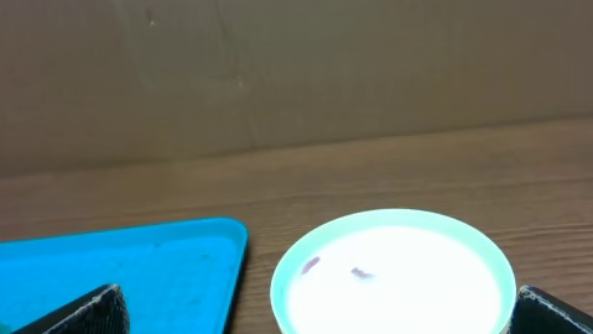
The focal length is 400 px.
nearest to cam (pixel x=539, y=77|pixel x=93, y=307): pixel x=93, y=307
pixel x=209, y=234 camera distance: 44.8 centimeters
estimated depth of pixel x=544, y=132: 52.4 centimeters
